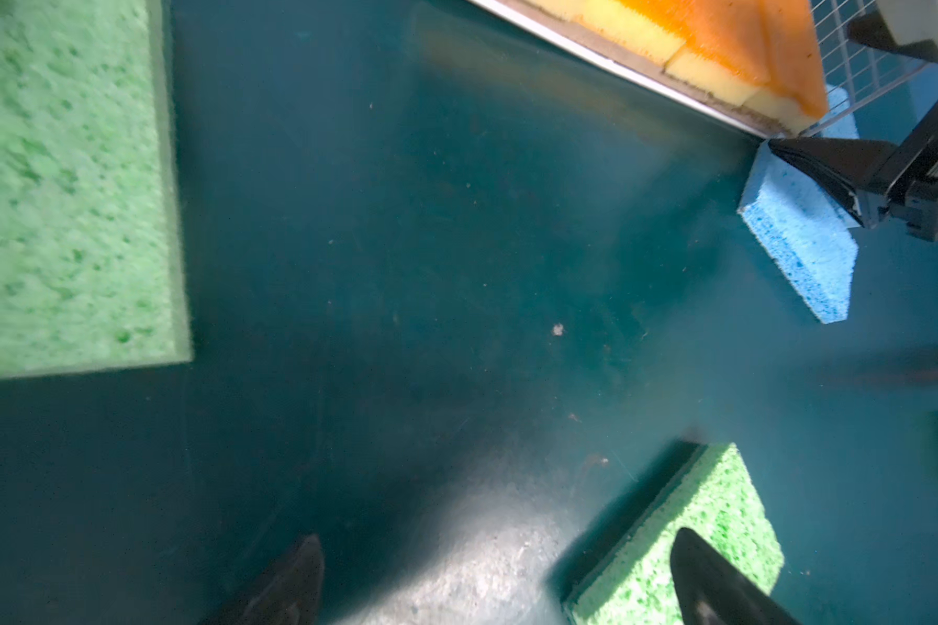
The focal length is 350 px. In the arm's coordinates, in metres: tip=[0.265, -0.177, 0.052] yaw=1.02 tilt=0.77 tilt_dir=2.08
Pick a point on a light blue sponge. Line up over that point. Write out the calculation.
Light blue sponge: at (793, 218)
Where the gripper would land: (444, 508)
Offset right in the image ≈ 0.243 m
Offset up in the image ≈ 0.158 m
Image right, in the arm's axes = (cos(yaw), sin(yaw)) = (cos(1.02), sin(1.02)) = (0.523, 0.852)
Image up, in the arm's axes = (-sin(yaw), cos(yaw)) = (-0.852, 0.523)
Move = offset right · image right + offset up · image up = 0.243 · (0.523, 0.852) + 0.158 · (-0.852, 0.523) = (-0.008, 0.290) m
Goal = tip + move = (0.265, -0.177) + (-0.008, 0.290) = (0.257, 0.113) m
Distance to move = √((-0.008)² + 0.290²) = 0.290 m
Lined up before moving (within 0.02 m)? 0.290 ≥ 0.02, so no
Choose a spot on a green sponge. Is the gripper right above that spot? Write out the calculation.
Green sponge: at (92, 288)
Where the gripper would land: (444, 508)
Offset right in the image ≈ -0.095 m
Offset up in the image ≈ 0.060 m
Image right, in the arm's axes = (cos(yaw), sin(yaw)) = (cos(1.02), sin(1.02)) = (0.523, 0.852)
Image up, in the arm's axes = (-sin(yaw), cos(yaw)) = (-0.852, 0.523)
Move = offset right · image right + offset up · image up = -0.095 · (0.523, 0.852) + 0.060 · (-0.852, 0.523) = (-0.101, -0.050) m
Goal = tip + move = (0.265, -0.177) + (-0.101, -0.050) = (0.164, -0.227) m
Distance to move = √((-0.101)² + (-0.050)²) = 0.113 m
Lined up (within 0.02 m)? 0.113 ≥ 0.02, so no
